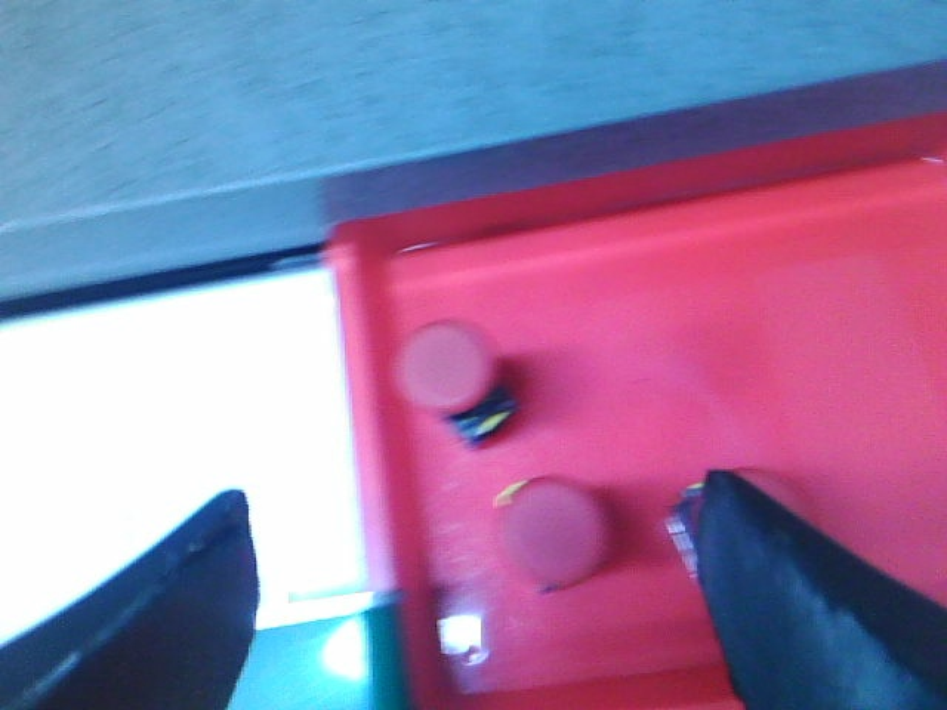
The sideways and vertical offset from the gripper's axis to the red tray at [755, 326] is 135 millimetres to the right and 45 millimetres down.
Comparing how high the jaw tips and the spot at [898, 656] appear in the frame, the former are higher.
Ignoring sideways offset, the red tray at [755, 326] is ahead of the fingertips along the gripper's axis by 228 millimetres.
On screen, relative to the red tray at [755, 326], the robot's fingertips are lower.
